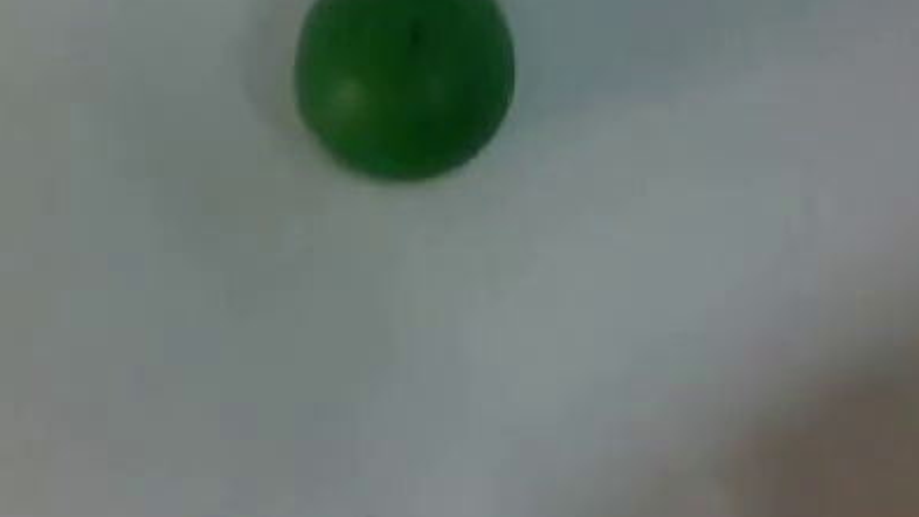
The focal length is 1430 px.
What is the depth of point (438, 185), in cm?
30.2
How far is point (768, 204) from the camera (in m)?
0.307
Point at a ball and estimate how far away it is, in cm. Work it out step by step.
Position in the image: (401, 64)
Edge pixels: (295, 66), (515, 66)
Size in pixels = 515 - 295 = 220 px
Real size ≈ 4.2 cm
Distance from the camera = focal length × real size / size in pixels = 1430 × 4.2 / 220 = 27.3 cm
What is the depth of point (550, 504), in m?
0.293
